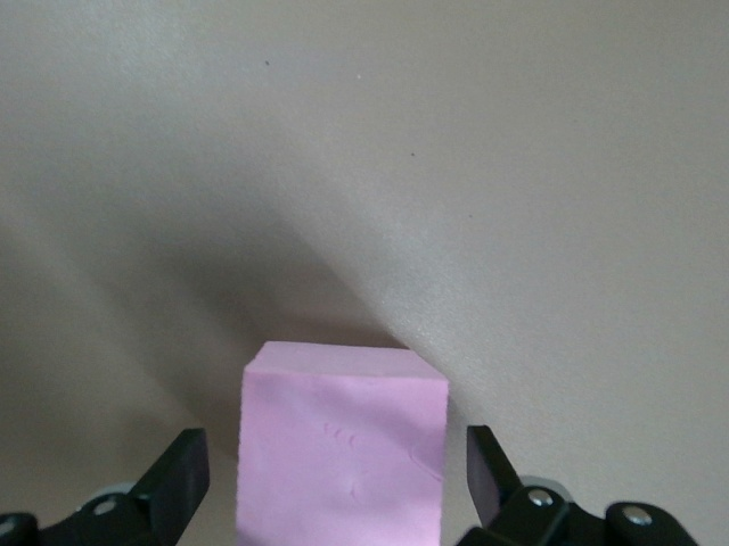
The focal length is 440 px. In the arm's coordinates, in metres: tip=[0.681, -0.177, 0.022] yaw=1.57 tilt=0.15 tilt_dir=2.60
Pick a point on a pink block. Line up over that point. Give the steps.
Pink block: pixel (343, 423)
Going straight down, the gripper lands at: (338, 435)
Error right in the image ~ 0.001 m
Error up in the image ~ 0.016 m
Image right, in the arm's axes = (cos(yaw), sin(yaw)) = (cos(1.57), sin(1.57)) = (0.001, 1.000)
Image up, in the arm's axes = (-sin(yaw), cos(yaw)) = (-1.000, 0.001)
Move = error right * image right + error up * image up = 0.001 * (0.001, 1.000) + 0.016 * (-1.000, 0.001) = (-0.016, 0.001) m
Goal = tip + move = (0.681, -0.177) + (-0.016, 0.001) = (0.665, -0.176) m
Distance to move = sqrt((-0.016)**2 + 0.001**2) = 0.016 m
Lined up to begin with (within 0.02 m)? 0.016 < 0.02, so yes
